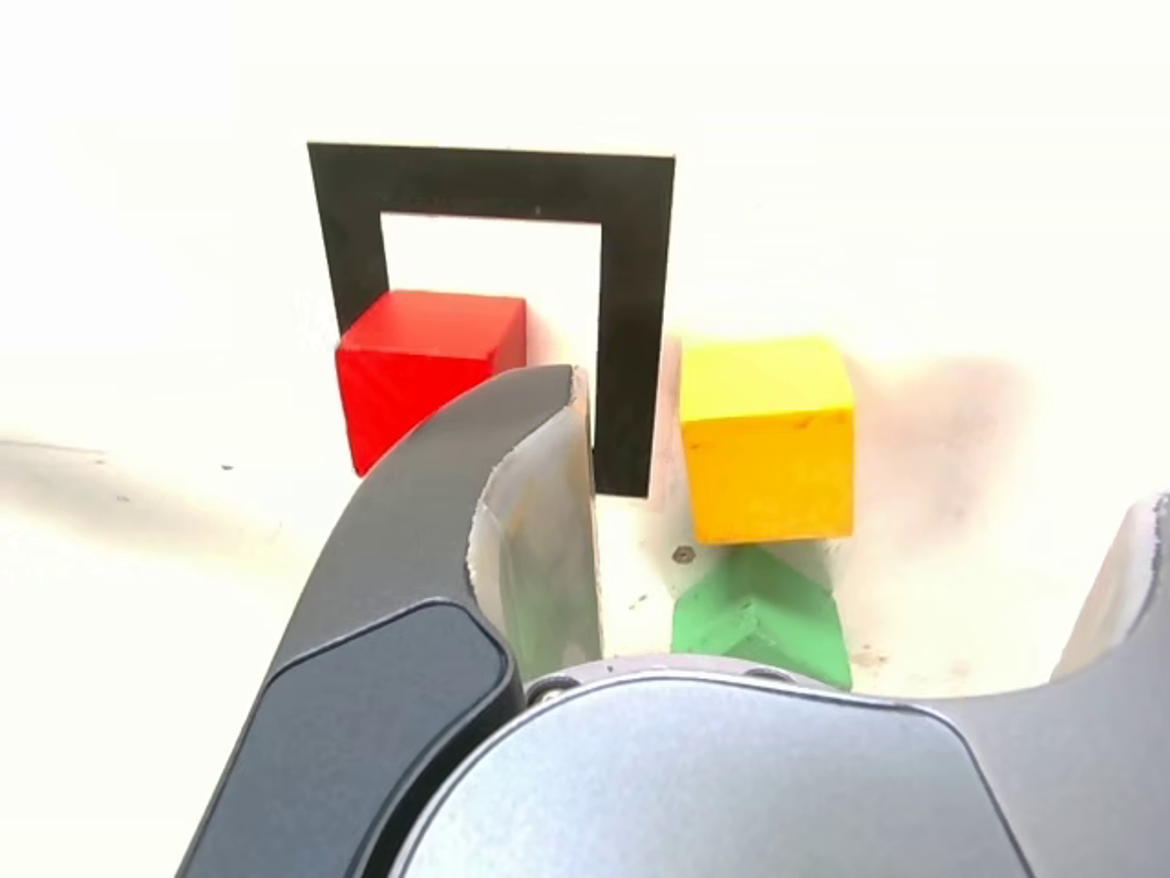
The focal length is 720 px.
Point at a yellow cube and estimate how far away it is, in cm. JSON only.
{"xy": [768, 439], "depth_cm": 17.3}
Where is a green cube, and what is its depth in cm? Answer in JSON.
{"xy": [761, 615], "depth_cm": 21.1}
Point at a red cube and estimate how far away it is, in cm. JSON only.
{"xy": [430, 366], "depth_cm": 17.2}
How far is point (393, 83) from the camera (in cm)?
17.8
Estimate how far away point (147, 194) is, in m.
0.203
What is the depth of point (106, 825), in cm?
41.4
